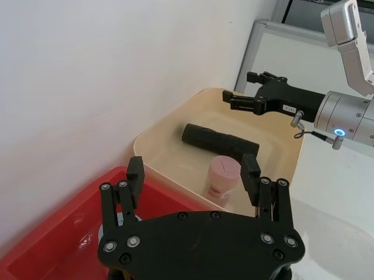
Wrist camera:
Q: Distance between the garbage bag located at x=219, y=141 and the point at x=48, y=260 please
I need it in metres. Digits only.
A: 0.360
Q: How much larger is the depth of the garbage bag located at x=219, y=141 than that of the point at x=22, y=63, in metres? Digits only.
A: 0.320
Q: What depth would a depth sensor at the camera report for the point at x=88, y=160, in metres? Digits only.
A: 0.299
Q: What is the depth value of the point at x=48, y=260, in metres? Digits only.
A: 0.252
